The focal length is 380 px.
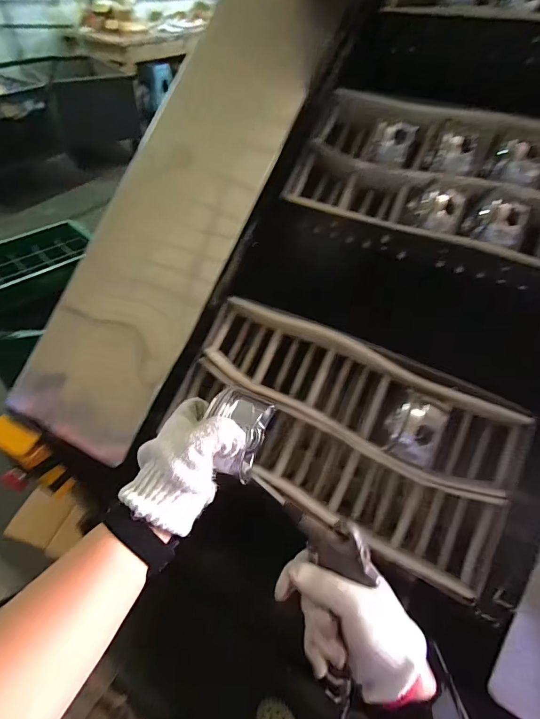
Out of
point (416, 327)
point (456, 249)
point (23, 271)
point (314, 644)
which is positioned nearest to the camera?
point (314, 644)

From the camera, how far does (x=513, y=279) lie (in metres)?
0.511

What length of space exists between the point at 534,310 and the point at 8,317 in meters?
2.005

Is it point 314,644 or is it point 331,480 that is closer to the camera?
point 314,644

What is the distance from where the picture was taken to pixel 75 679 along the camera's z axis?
27.6 centimetres

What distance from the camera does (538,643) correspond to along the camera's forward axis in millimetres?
427

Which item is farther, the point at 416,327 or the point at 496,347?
the point at 416,327

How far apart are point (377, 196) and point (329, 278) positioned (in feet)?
0.480

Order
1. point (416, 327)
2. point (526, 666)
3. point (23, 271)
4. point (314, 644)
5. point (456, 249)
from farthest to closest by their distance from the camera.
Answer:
point (23, 271), point (416, 327), point (456, 249), point (526, 666), point (314, 644)

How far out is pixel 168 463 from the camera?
0.309 meters

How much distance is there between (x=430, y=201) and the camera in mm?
500

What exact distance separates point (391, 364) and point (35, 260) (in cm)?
154.4

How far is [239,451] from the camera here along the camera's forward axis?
13.58 inches

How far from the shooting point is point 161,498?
309mm

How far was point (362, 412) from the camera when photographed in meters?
0.519

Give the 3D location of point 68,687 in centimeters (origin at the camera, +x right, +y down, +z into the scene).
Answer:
(-14.6, 23.8, 27.2)

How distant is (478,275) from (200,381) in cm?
43.0

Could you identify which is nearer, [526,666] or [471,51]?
[526,666]

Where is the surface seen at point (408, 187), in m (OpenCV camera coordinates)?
(0.203, -0.253, 0.551)

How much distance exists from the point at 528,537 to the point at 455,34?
0.780m

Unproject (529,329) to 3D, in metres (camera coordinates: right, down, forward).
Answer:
(0.354, -0.041, 0.512)

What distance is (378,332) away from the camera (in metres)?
0.639

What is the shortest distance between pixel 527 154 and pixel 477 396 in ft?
1.084
